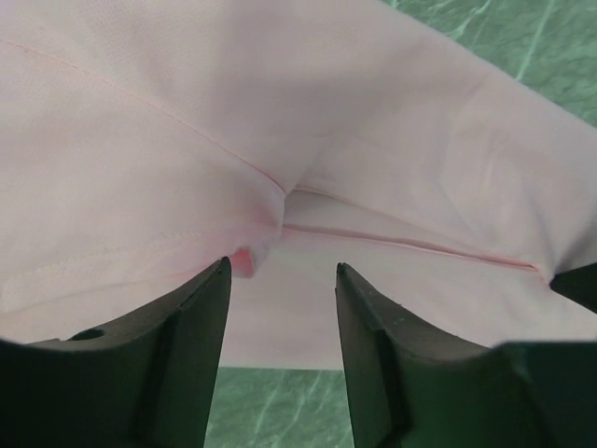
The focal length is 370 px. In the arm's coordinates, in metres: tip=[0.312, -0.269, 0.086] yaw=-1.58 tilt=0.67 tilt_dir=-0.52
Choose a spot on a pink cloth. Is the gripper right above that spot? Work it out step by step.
Pink cloth: pixel (295, 137)
Spot straight below the gripper: (243, 221)
Error right in the picture: about 0.031 m
Error up in the picture: about 0.047 m
Picture right, in the arm's axes = (cos(yaw), sin(yaw)) = (cos(-1.58), sin(-1.58)) = (-0.009, -1.000)
Picture up, in the arm's axes = (-sin(yaw), cos(yaw)) = (1.000, -0.009)
Move = error right * picture right + error up * picture up = 0.031 * (-0.009, -1.000) + 0.047 * (1.000, -0.009) = (0.047, -0.031) m
New position = tip + move = (0.312, -0.269) + (0.047, -0.031) = (0.359, -0.300) m
Distance to move = sqrt(0.047^2 + (-0.031)^2) = 0.056 m
Lined up (within 0.02 m)? 0.056 >= 0.02, so no
